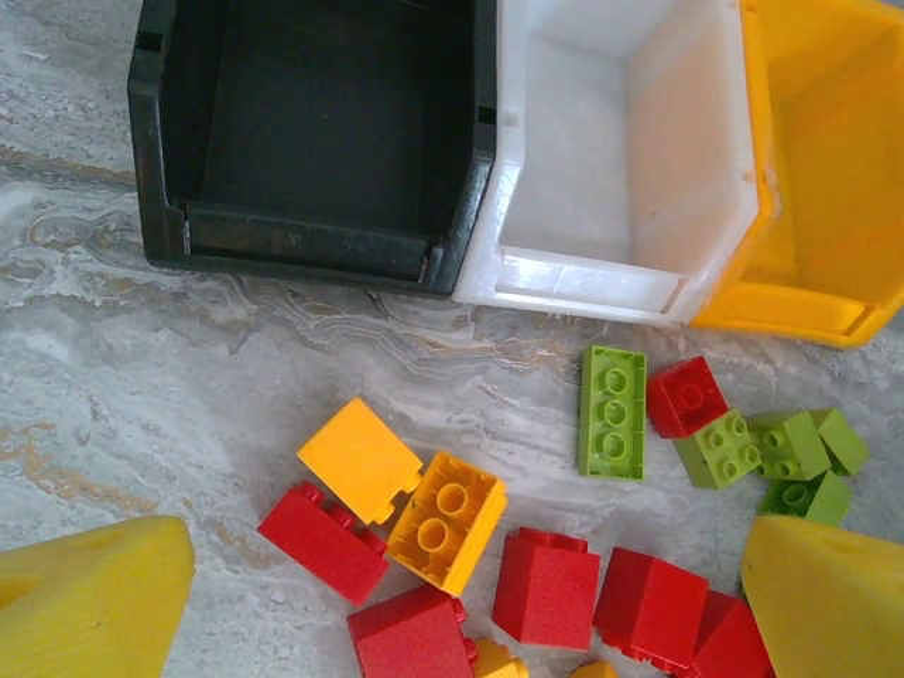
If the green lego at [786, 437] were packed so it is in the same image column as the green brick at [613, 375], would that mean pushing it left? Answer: yes
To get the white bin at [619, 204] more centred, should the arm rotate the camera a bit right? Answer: yes
